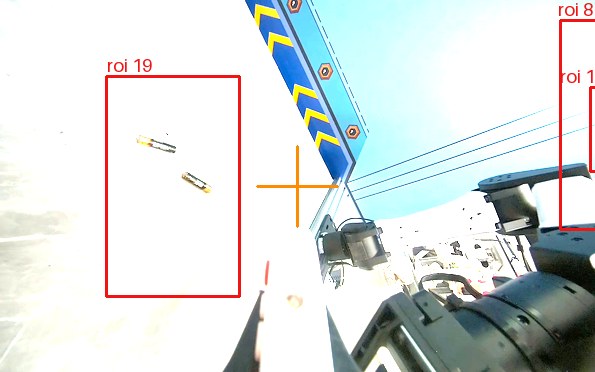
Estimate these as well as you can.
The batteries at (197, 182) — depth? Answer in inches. 11.8 in
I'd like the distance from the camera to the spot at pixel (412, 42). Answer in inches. 21.1 in
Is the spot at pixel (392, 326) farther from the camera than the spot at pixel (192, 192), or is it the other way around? The spot at pixel (192, 192)
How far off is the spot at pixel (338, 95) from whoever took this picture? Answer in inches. 26.1 in
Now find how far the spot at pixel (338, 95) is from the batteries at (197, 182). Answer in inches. 20.8 in
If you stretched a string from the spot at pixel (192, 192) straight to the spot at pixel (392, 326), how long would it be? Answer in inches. 10.7 in
